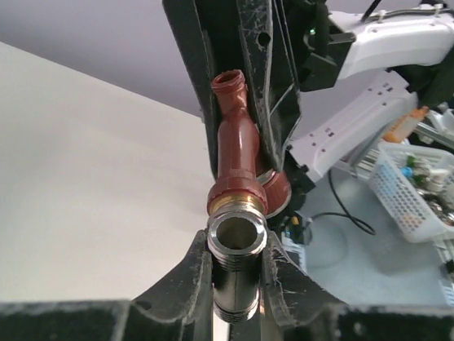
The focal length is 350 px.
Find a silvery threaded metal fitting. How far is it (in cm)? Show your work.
Location: (237, 232)
Edge pixels: (237, 203), (237, 322)
Size in pixels = 322 - 203 = 119 px
Physical size ≈ 4.8 cm
Depth = focal length · physical size / size in pixels = 350 · 4.8 / 119 = 14.1 cm
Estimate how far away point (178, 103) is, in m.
0.845
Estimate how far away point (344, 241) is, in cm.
71.3
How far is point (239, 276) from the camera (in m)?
0.127
